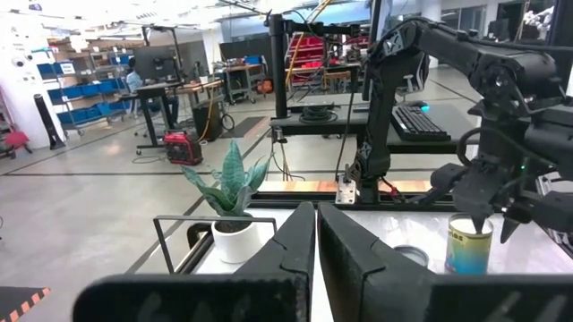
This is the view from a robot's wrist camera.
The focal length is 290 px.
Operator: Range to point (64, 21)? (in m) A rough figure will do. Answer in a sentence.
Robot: Seen from the camera, point (64, 21) lies at a depth of 4.99m.
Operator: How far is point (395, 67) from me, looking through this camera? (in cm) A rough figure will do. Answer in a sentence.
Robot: Point (395, 67) appears at a camera distance of 58cm.
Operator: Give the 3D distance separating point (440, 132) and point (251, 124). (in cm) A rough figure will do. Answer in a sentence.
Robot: The 3D distance between point (440, 132) and point (251, 124) comes to 442cm.
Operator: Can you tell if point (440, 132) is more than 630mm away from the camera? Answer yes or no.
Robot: yes
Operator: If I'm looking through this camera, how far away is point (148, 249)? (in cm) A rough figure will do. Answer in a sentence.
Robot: The z-distance from the camera to point (148, 249) is 220cm.
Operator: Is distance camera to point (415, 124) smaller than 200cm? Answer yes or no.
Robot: yes
